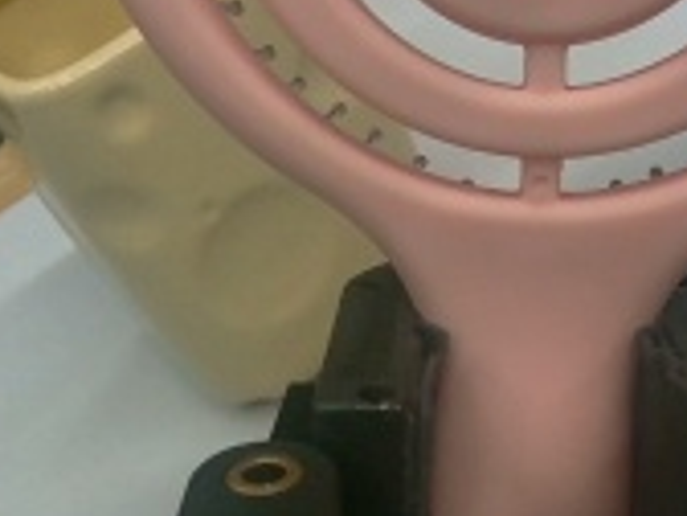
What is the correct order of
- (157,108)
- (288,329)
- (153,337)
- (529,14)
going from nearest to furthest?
(529,14) → (157,108) → (288,329) → (153,337)

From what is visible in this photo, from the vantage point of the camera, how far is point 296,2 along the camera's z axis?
0.07 meters

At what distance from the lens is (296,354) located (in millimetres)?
238

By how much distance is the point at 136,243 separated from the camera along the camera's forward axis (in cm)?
20.3

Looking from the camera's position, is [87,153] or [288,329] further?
[288,329]

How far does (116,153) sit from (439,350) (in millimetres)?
124

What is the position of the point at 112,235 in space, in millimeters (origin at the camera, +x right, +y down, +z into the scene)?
(-50, -5, 203)

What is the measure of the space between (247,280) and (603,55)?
0.17m

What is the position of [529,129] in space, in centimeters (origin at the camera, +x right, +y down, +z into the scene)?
(1.4, -1.0, 6.8)

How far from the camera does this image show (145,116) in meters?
0.19

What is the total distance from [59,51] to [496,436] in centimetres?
20.5

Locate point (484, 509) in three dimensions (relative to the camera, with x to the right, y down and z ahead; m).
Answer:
(0.014, 0.024, 0.083)

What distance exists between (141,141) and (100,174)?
1.1cm

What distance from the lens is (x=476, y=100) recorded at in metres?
0.07

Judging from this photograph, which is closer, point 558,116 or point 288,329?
point 558,116

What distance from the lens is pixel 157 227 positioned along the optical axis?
20.1 centimetres

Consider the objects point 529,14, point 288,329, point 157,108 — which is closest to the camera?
point 529,14

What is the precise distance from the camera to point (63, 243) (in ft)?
1.14

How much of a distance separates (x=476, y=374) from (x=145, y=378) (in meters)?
0.21

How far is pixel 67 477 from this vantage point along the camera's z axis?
0.855ft

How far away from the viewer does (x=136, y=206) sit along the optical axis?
19.7 centimetres

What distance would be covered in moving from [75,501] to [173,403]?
3.8 cm
